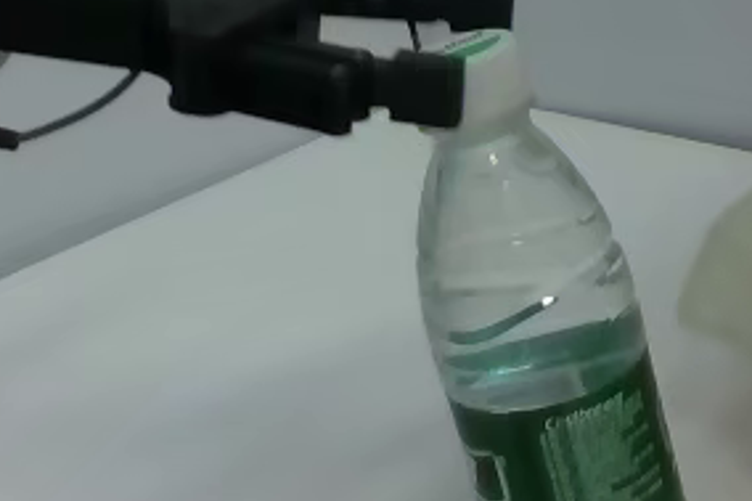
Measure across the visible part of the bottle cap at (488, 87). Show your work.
True size ~ 2.6 cm
Opposite edges: (474, 31), (497, 124)
Apparent size = sqrt((497 - 474)**2 + (124 - 31)**2) = 96 px
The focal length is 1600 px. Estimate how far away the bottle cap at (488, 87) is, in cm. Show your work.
Distance from the camera = focal length * true size / apparent size = 1600 * 2.6 / 96 = 43.3 cm
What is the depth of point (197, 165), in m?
1.02
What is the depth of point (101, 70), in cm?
98.1
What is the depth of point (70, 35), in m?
0.44
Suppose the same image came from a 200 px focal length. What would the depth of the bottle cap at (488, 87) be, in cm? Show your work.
Distance from the camera = focal length * true size / apparent size = 200 * 2.6 / 96 = 5.4 cm
